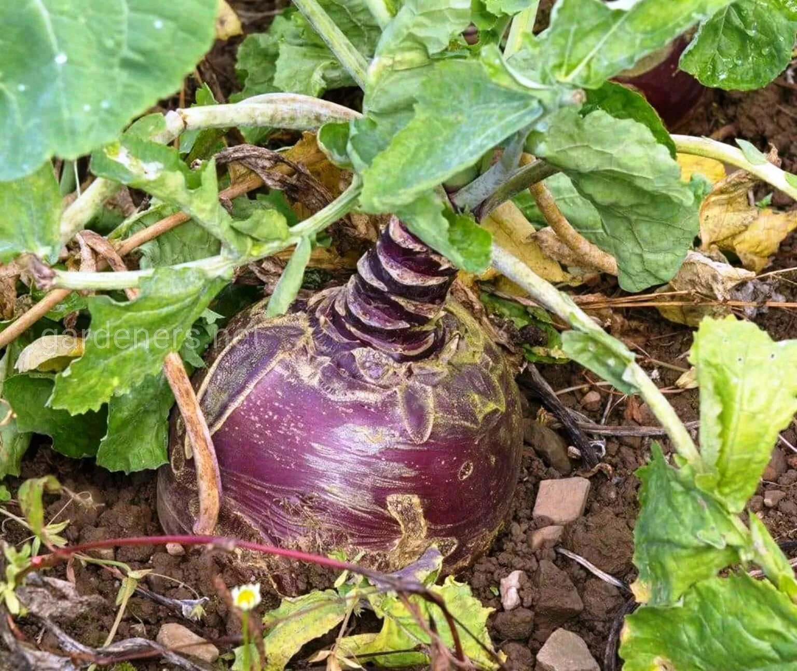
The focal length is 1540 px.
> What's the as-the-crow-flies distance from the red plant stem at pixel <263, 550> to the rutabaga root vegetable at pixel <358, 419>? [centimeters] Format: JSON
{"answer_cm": 7.6}
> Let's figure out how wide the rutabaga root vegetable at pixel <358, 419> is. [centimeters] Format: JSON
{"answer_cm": 13.7}
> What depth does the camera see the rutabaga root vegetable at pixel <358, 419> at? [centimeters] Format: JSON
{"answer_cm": 56.6}
